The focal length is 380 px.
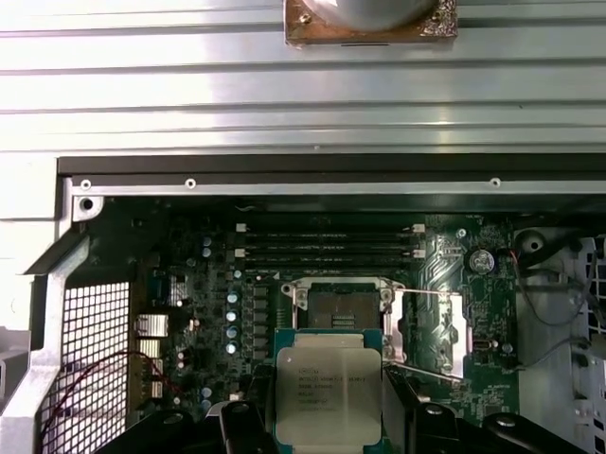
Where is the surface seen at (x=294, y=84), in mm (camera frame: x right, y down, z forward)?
(-7, -139, 351)

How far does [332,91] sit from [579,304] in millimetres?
271

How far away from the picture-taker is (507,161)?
166mm

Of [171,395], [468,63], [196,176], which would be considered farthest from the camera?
[468,63]

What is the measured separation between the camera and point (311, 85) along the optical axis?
1.148ft

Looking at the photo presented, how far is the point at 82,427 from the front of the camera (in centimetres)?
22.5

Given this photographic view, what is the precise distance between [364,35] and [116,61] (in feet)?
0.781

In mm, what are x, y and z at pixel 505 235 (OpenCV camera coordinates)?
(170, 3, 313)

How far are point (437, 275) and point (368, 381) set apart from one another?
0.606 feet

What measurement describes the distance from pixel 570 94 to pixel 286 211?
28.1 cm

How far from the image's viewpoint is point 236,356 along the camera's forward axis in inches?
12.30

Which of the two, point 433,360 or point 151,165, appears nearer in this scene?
point 151,165

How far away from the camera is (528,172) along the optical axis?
0.546 feet

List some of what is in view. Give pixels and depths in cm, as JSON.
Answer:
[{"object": "cpu cover", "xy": [432, 327], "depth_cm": 30.9}]

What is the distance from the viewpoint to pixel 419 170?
168 mm

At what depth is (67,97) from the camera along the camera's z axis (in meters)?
0.362

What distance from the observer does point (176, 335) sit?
31.6cm

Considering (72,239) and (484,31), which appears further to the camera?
(484,31)
